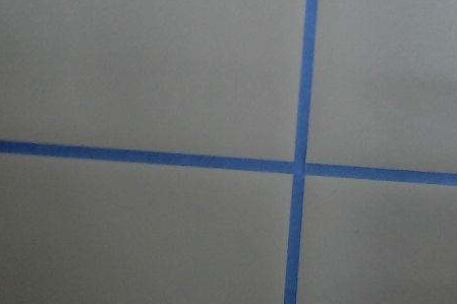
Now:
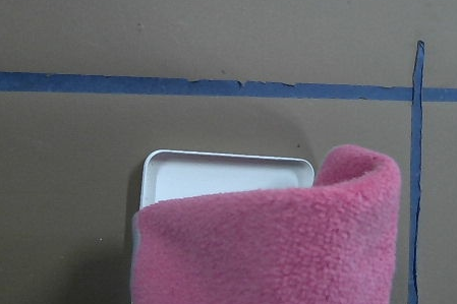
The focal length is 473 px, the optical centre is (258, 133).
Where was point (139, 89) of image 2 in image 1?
out of view
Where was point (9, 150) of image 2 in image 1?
out of view
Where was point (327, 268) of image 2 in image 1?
out of view
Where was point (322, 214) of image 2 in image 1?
out of view
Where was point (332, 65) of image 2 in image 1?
out of view
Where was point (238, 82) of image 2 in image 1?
out of view
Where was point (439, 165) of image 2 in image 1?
out of view
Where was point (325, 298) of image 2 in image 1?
out of view
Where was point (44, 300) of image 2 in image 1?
out of view
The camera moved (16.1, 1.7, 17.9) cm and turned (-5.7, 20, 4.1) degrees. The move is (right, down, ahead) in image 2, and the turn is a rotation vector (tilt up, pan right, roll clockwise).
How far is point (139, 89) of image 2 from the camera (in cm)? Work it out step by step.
Match in image 1: out of view, so can't triangulate
Depth ~ 26.9 cm
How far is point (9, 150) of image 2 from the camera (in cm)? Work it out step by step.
Match in image 1: out of view, so can't triangulate
Depth ~ 24.5 cm
